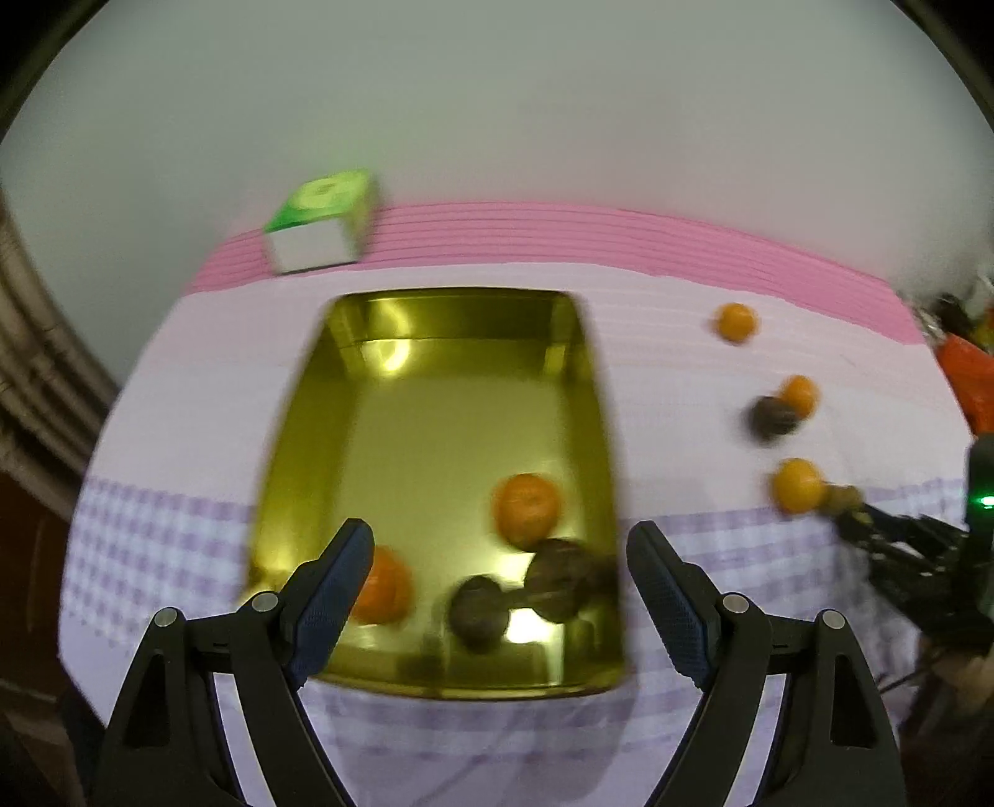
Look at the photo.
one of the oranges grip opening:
1.4 in.
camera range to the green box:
12.0 in.
